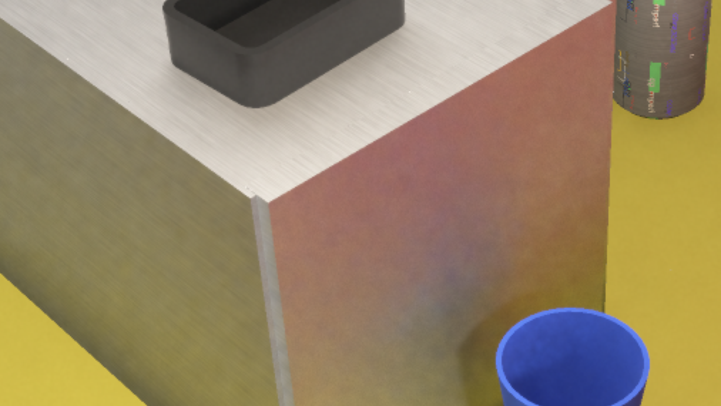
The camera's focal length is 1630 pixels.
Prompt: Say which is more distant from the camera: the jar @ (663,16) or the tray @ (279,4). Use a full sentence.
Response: Between the tray @ (279,4) and the jar @ (663,16), the one that lies farther from the camera is the jar.

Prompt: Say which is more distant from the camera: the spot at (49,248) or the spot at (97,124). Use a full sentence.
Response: Between the spot at (97,124) and the spot at (49,248), the one that lies farther from the camera is the spot at (49,248).

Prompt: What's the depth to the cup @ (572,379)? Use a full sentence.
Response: In camera coordinates, the cup @ (572,379) has a depth of 92.4 cm.

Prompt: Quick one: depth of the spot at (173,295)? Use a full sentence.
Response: Along the camera's viewing axis, the spot at (173,295) is 88.4 cm out.

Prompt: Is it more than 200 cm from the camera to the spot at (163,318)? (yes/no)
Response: No

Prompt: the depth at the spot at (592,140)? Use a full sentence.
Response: The spot at (592,140) sits 90.9 cm from the camera.

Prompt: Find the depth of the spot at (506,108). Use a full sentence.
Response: The spot at (506,108) has a depth from the camera of 84.1 cm.

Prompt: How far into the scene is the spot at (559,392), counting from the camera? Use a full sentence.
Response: The range from the camera to the spot at (559,392) is 92.9 cm.

